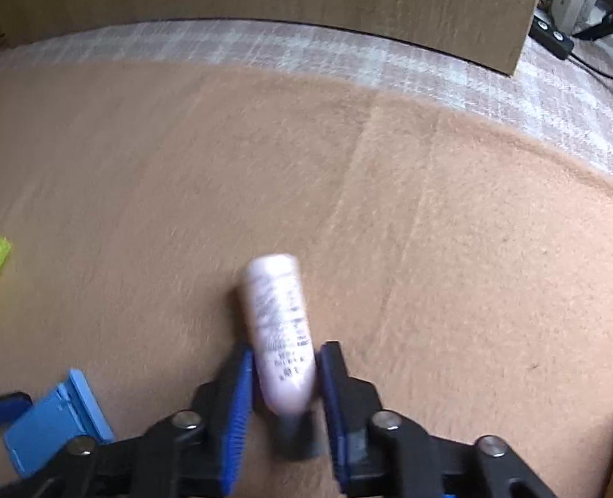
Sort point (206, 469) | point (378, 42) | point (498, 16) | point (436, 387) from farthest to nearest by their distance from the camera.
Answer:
point (378, 42)
point (498, 16)
point (436, 387)
point (206, 469)

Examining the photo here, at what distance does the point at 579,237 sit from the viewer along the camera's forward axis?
0.427ft

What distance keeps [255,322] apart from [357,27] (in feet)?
0.61

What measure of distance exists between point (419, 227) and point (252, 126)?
94 mm

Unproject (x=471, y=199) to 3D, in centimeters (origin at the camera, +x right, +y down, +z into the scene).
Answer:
(7.3, -2.2, 14.2)

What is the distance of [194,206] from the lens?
0.15 m

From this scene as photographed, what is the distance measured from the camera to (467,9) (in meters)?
0.15

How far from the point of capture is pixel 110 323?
13.7 cm

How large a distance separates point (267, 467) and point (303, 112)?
160 mm

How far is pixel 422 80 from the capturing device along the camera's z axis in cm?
17.2

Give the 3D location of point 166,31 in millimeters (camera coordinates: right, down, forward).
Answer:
(-103, -168, 215)

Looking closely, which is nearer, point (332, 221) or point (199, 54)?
point (332, 221)

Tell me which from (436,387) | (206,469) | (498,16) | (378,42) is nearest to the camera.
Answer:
(206,469)

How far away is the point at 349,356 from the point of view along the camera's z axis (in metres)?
0.12

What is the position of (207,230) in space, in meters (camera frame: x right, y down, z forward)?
(-0.043, -0.008, 0.148)

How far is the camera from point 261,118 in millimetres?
167

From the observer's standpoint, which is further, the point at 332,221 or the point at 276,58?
the point at 276,58

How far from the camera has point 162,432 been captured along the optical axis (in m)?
0.07

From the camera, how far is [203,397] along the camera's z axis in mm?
88

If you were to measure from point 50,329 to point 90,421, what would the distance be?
53 millimetres

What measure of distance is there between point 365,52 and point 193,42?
0.12m

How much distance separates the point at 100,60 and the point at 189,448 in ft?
0.92

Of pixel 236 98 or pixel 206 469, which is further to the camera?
pixel 236 98
